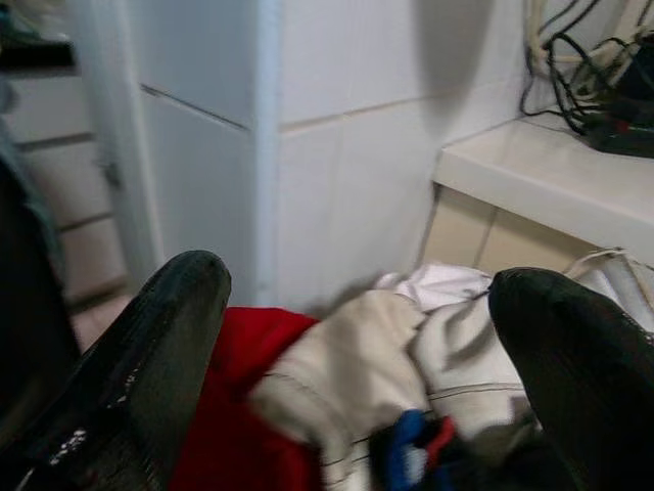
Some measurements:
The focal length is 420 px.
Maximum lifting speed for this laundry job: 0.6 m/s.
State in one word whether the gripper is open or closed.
Open
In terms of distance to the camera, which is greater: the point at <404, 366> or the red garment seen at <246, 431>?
point at <404, 366>
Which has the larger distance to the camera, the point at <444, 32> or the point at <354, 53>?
point at <444, 32>
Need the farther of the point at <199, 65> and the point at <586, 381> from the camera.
point at <199, 65>
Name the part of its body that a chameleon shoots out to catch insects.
A chameleon shoots out its long, sticky tongue to catch insects.
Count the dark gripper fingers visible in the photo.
There are two dark gripper fingers.
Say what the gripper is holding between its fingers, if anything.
Nothing
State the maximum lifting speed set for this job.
0.6 m/s
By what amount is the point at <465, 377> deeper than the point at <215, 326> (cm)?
9.6
